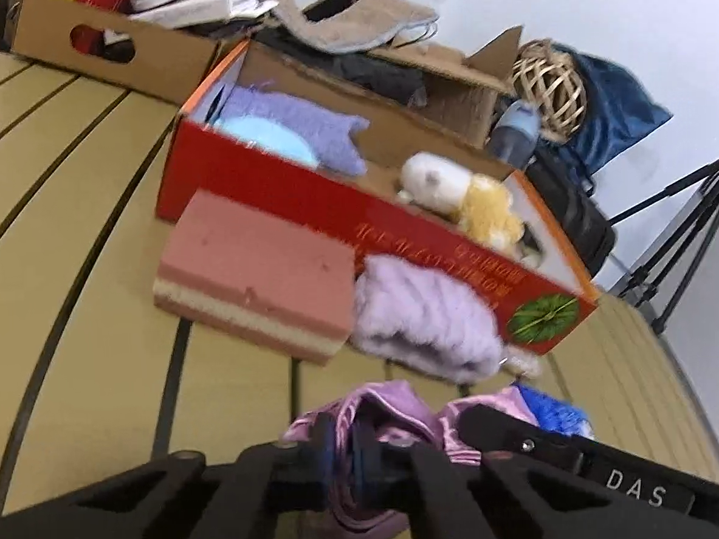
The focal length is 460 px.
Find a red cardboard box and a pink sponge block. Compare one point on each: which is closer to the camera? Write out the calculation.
Red cardboard box: at (286, 192), depth: about 24.7 cm
Pink sponge block: at (256, 278), depth: about 21.8 cm
Depths: 21.8 < 24.7
Closer to the camera: pink sponge block
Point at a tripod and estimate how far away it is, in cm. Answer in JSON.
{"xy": [712, 199], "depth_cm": 80.1}
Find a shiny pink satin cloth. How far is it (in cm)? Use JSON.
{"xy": [395, 411], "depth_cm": 15.7}
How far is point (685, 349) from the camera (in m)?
1.892
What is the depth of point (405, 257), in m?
0.279
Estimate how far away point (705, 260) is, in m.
1.821
